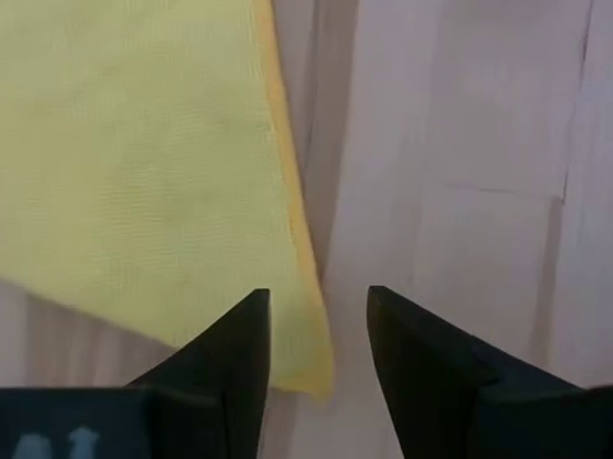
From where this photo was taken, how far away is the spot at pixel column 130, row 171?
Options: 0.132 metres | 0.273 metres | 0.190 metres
0.132 metres
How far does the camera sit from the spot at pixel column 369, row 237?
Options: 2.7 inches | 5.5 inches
5.5 inches
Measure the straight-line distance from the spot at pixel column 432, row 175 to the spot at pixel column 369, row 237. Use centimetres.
3.0 centimetres.
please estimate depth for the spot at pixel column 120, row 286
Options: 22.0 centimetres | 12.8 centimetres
12.8 centimetres
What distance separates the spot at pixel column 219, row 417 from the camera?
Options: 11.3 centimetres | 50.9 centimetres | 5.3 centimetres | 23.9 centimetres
5.3 centimetres
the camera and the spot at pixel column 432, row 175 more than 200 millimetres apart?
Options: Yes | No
No
